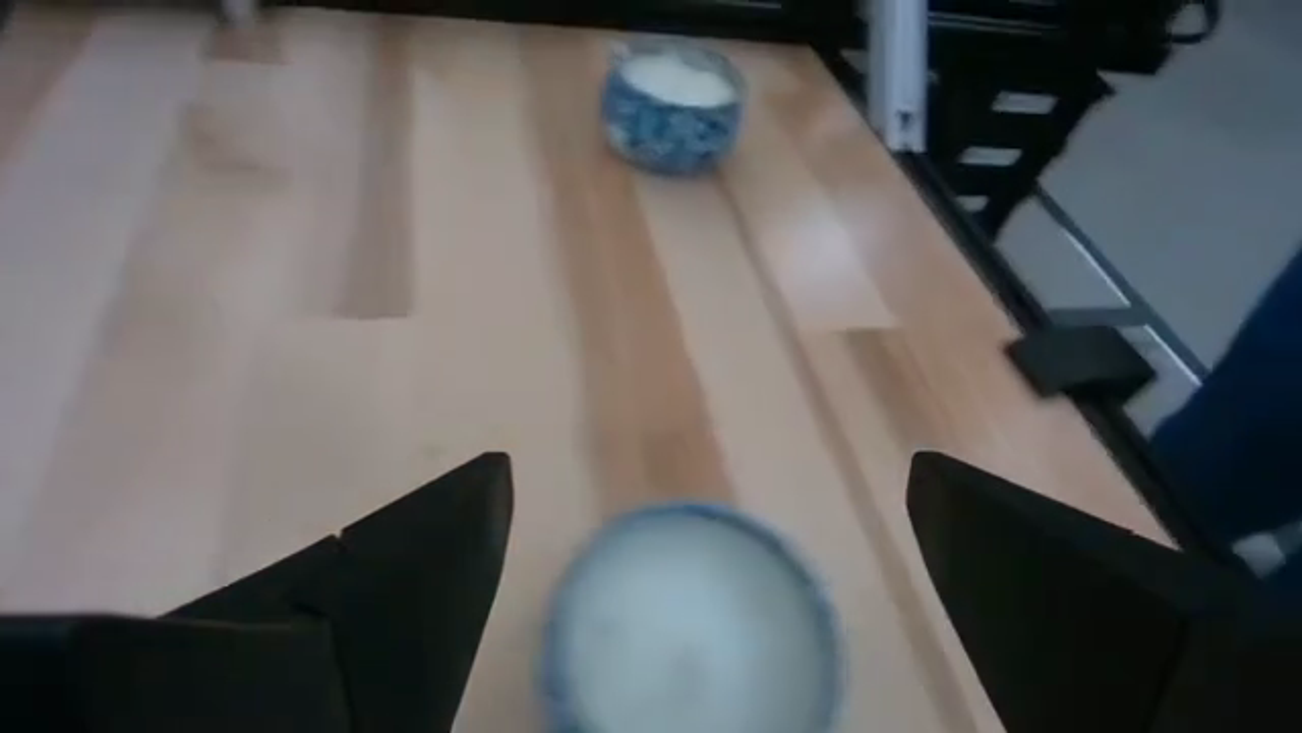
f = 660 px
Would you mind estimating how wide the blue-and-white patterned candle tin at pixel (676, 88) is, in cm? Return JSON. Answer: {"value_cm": 6.3}
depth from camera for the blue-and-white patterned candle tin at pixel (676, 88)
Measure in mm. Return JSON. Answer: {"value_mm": 296}
